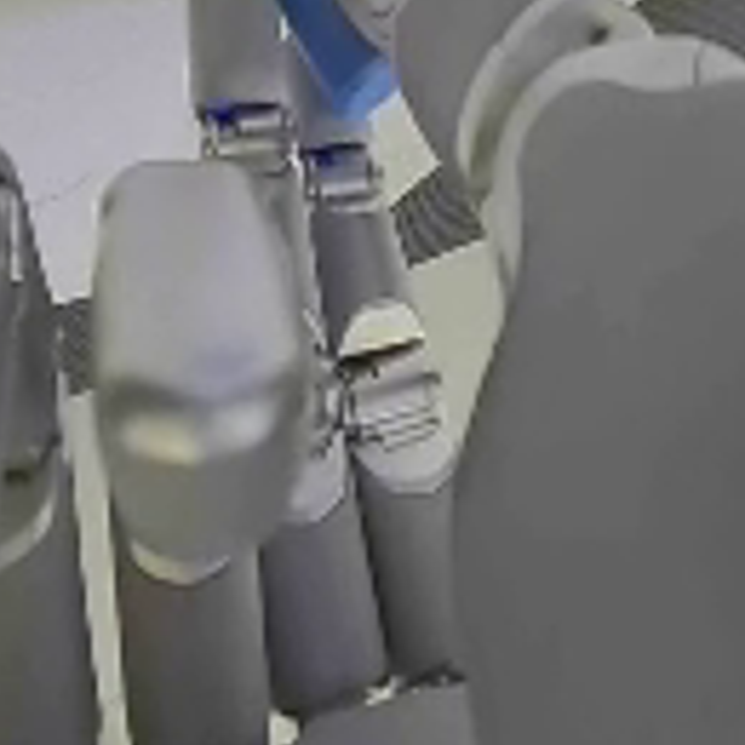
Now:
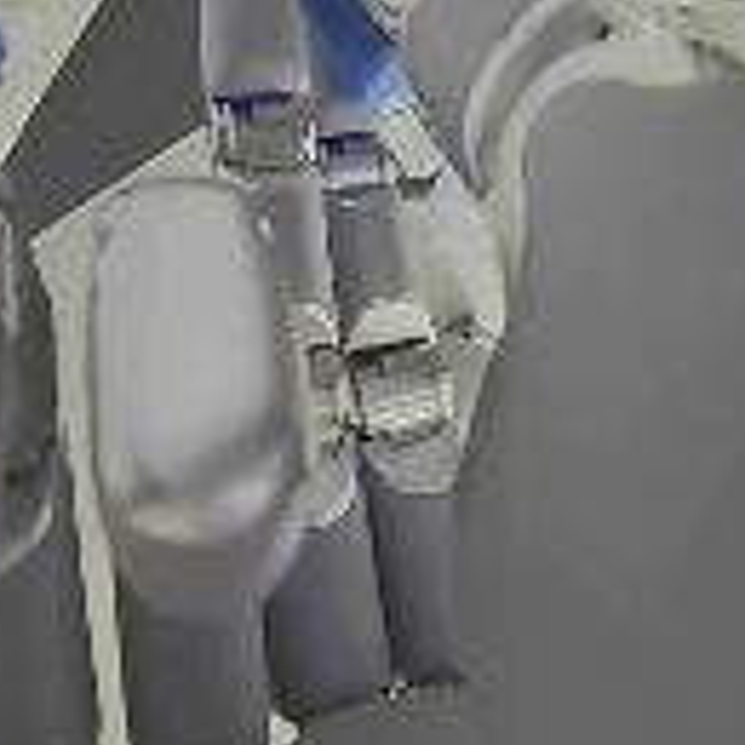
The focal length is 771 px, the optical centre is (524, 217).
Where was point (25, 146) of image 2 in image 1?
[391, 221]
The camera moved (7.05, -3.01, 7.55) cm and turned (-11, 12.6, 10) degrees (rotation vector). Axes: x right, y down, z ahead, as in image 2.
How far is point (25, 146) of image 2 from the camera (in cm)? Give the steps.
In image 1: (391, 221)
Lens distortion: too large to triangulate
Depth ≈ 33.7 cm
